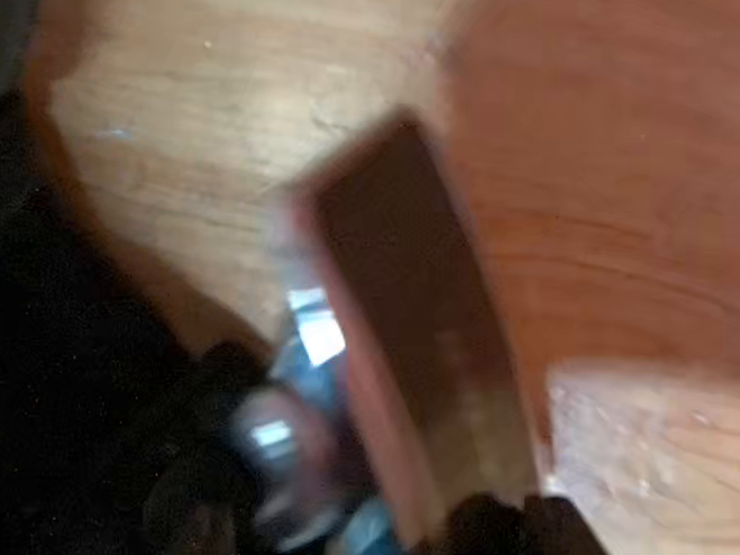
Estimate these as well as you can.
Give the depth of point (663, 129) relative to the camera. The distance from the camera to point (663, 129) is 10.0 cm.
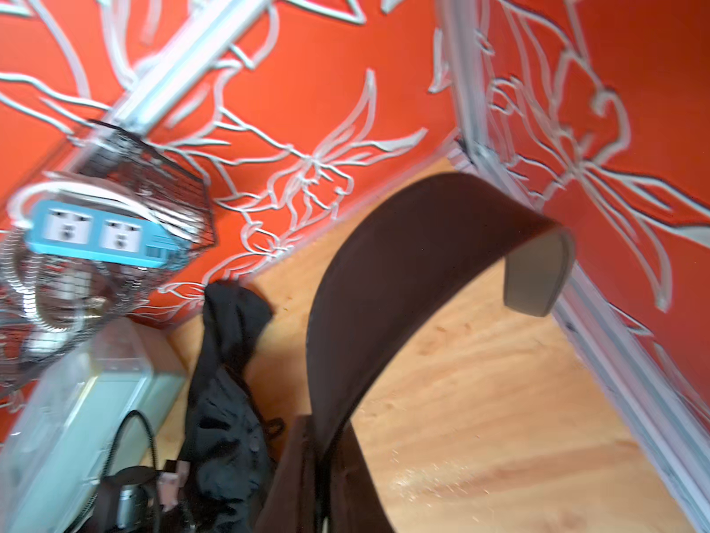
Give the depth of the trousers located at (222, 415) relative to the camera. The distance from the camera to the trousers located at (222, 415) is 56.7 cm.
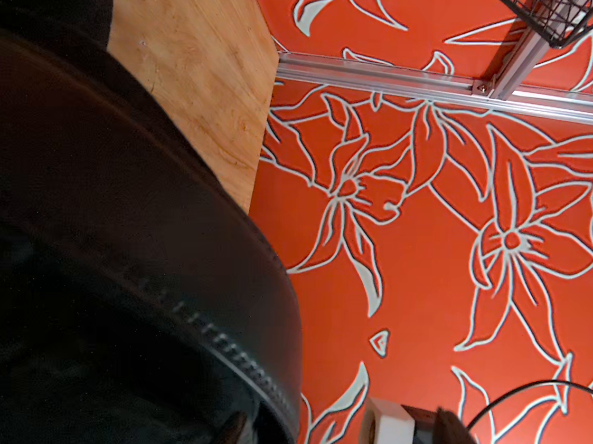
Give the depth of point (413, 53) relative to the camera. The distance from the camera to point (413, 53) is 59.6 cm.
